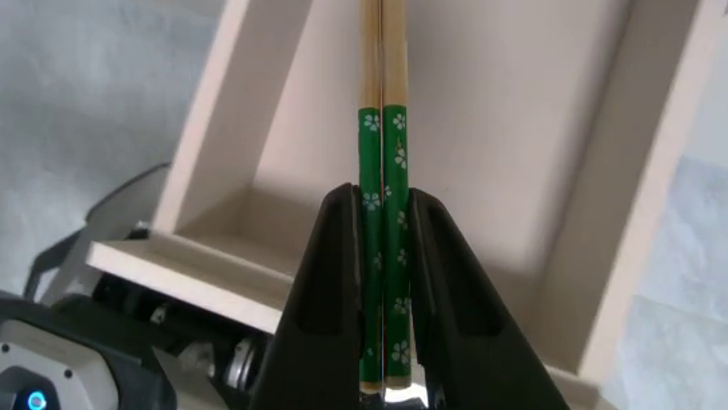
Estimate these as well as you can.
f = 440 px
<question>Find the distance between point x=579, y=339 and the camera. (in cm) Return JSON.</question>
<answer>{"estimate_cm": 30}</answer>
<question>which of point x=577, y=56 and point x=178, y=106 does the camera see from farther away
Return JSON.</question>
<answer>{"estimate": "point x=178, y=106"}</answer>
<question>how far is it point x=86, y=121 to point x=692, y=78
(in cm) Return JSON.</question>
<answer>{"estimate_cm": 96}</answer>
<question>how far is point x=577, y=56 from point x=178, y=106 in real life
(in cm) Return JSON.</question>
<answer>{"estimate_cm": 71}</answer>
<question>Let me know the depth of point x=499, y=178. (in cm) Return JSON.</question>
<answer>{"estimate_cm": 44}</answer>
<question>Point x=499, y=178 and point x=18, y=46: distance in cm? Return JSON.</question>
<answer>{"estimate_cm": 99}</answer>
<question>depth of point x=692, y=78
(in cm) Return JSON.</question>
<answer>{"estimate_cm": 29}</answer>
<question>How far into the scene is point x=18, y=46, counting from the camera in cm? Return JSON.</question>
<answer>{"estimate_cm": 87}</answer>
